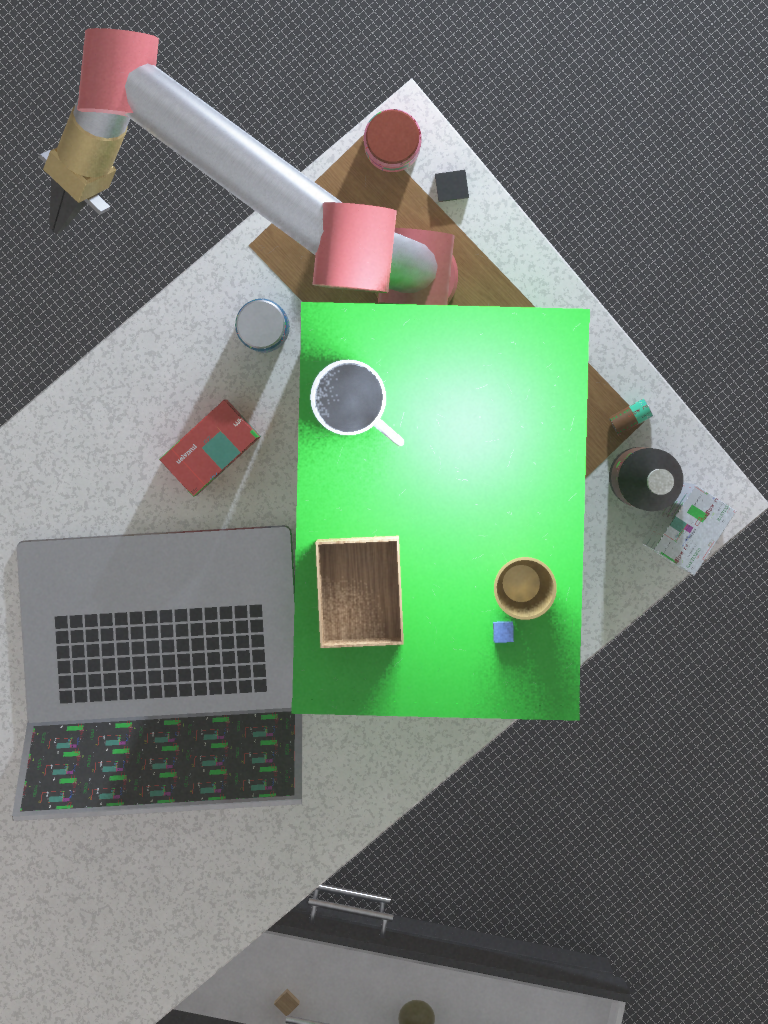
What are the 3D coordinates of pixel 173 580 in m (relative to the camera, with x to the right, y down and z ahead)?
(-0.267, 0.087, 3.663)

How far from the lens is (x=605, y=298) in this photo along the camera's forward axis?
14.651ft

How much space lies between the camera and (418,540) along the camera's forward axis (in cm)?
313.1

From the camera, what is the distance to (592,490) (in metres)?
3.67

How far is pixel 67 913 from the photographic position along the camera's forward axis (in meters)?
3.69

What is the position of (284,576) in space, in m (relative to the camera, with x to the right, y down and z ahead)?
(-0.126, 0.082, 3.662)

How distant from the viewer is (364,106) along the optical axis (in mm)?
4457

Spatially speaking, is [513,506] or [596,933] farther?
[596,933]

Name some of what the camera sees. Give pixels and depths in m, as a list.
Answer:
- cup (525,588): 3.128 m
- mug (350,399): 3.122 m

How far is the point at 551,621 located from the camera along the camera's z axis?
3.13 metres

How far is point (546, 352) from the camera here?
3.12 metres

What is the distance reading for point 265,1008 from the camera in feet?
13.86

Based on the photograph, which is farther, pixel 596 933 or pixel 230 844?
pixel 596 933

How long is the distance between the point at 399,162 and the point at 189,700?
0.73 meters

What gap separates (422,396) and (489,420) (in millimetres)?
77

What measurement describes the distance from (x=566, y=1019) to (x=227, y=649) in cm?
92.3

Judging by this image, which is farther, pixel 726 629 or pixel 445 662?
pixel 726 629

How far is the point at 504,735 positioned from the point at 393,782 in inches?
32.43
